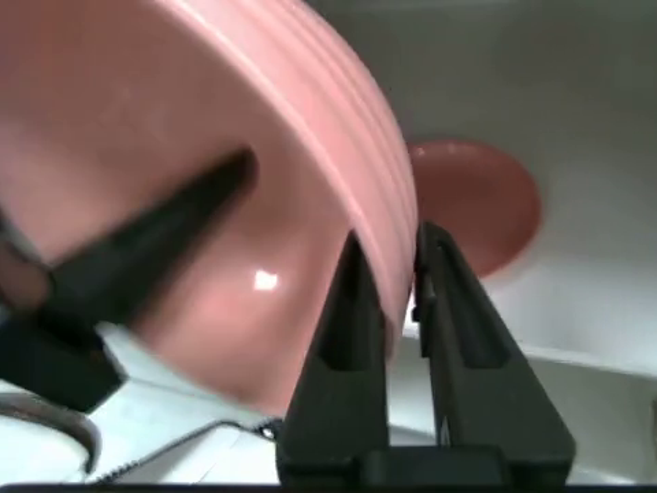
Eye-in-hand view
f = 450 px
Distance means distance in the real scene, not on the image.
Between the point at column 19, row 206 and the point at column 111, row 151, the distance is 35 millimetres.
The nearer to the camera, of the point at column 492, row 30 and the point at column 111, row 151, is the point at column 111, row 151.
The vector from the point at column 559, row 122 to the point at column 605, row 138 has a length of 44 millimetres.
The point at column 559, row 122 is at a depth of 394 millimetres.
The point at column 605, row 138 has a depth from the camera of 369 millimetres.
